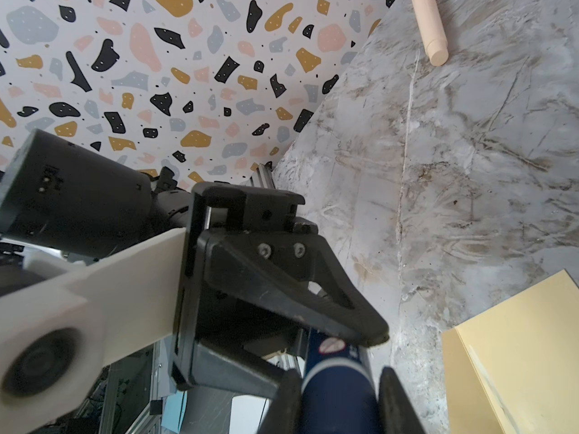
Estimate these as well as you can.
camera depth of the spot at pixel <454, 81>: 376 mm
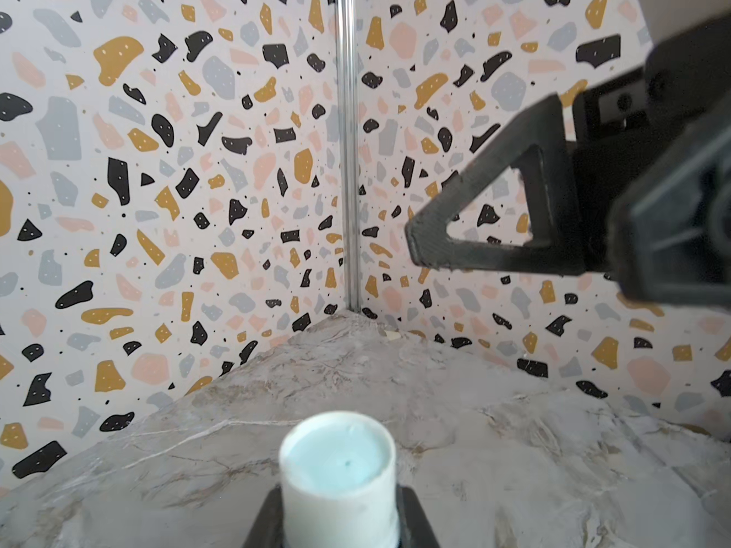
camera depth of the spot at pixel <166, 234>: 576 mm
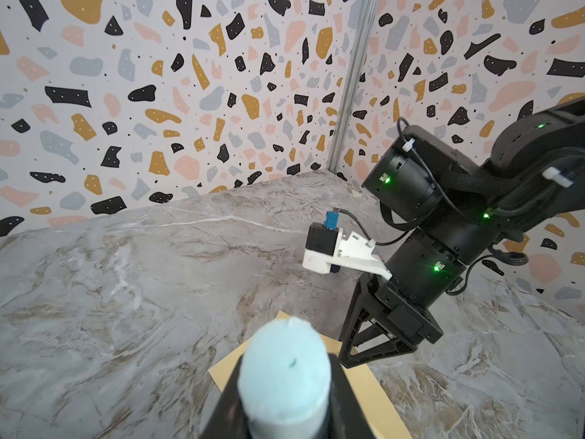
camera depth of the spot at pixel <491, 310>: 442 mm
